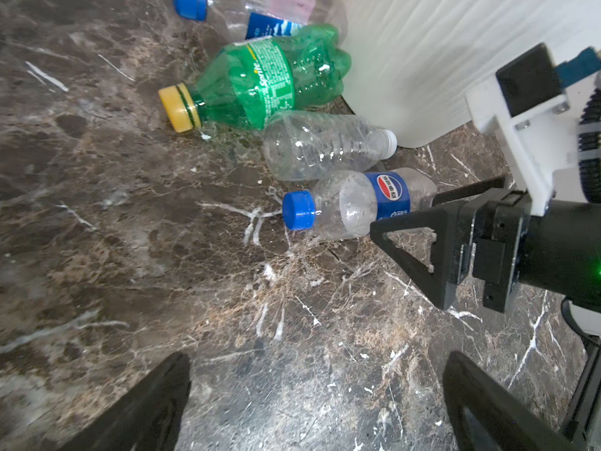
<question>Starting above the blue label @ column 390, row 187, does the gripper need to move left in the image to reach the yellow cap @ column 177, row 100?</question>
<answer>yes</answer>
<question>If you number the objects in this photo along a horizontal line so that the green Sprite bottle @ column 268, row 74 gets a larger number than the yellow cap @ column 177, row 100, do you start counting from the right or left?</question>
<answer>left</answer>
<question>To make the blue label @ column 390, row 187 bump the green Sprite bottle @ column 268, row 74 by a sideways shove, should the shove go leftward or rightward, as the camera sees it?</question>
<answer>leftward</answer>
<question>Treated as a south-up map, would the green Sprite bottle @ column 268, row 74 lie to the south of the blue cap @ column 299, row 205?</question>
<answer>yes</answer>
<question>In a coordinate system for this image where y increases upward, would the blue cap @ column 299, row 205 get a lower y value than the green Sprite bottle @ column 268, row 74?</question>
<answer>yes</answer>
